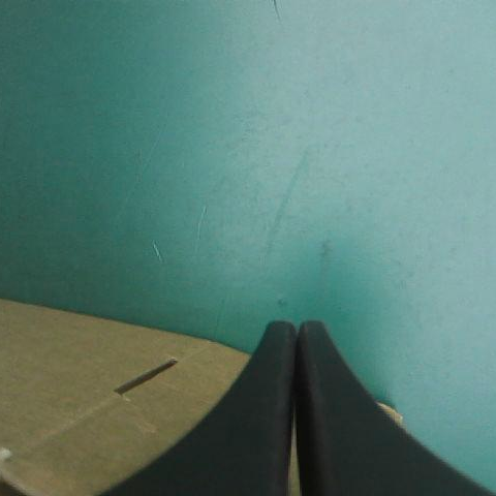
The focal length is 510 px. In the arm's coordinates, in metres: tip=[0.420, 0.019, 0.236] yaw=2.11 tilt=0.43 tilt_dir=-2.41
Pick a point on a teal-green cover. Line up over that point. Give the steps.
Teal-green cover: pixel (426, 155)
Where the gripper would land: (315, 301)
Error right in the image ≈ 0.058 m
Error up in the image ≈ 0.082 m
Image right, in the arm's axes = (cos(yaw), sin(yaw)) = (cos(2.11), sin(2.11)) = (-0.513, 0.858)
Image up, in the arm's axes = (-sin(yaw), cos(yaw)) = (-0.858, -0.513)
Move = error right × image right + error up × image up = 0.058 × (-0.513, 0.858) + 0.082 × (-0.858, -0.513) = (-0.100, 0.008) m
Target = tip + move = (0.420, 0.019) + (-0.100, 0.008) = (0.320, 0.027) m
Distance to move = √((-0.100)² + 0.008²) = 0.100 m
Lined up before moving (within 0.02 m)? 0.100 ≥ 0.02, so no
